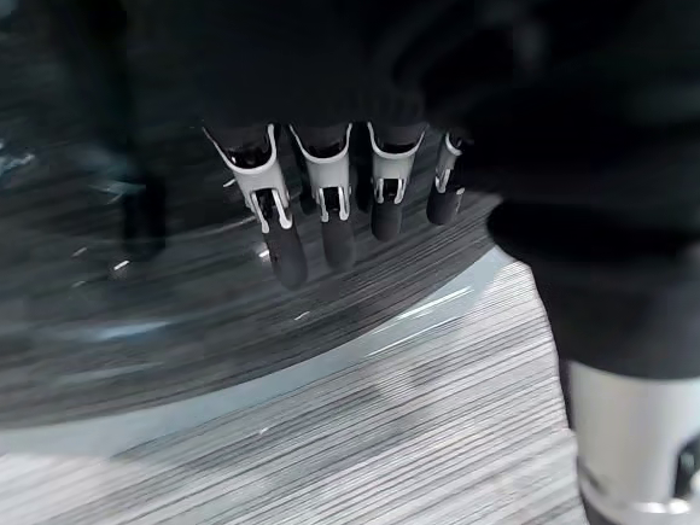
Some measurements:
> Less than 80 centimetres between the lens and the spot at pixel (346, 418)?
yep
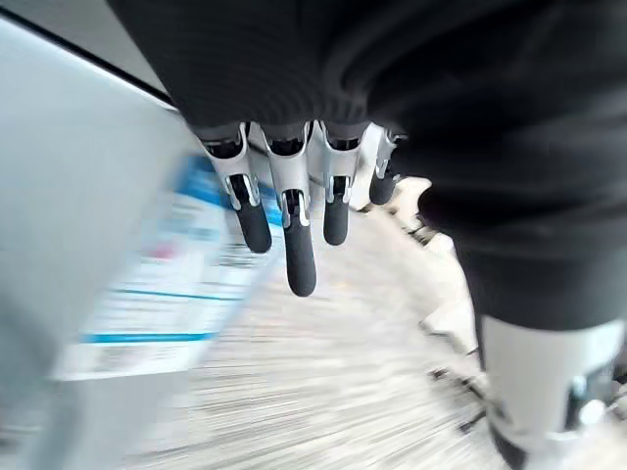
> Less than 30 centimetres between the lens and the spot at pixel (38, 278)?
yep
